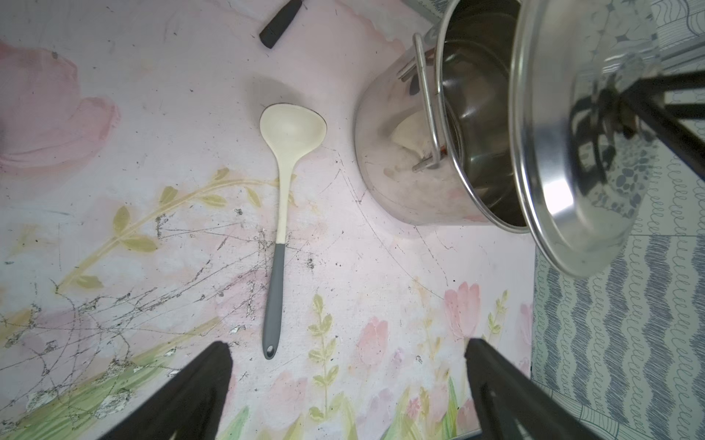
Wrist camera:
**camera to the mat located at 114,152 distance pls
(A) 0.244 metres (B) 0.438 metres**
(A)

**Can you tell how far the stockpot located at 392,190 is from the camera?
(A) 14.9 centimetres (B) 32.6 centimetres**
(B)

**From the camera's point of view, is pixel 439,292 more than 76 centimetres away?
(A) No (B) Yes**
(A)

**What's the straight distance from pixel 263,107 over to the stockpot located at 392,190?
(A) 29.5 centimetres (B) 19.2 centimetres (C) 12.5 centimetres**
(B)

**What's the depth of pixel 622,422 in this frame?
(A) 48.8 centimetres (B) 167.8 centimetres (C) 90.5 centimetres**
(A)

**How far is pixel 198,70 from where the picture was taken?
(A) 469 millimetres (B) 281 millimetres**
(B)

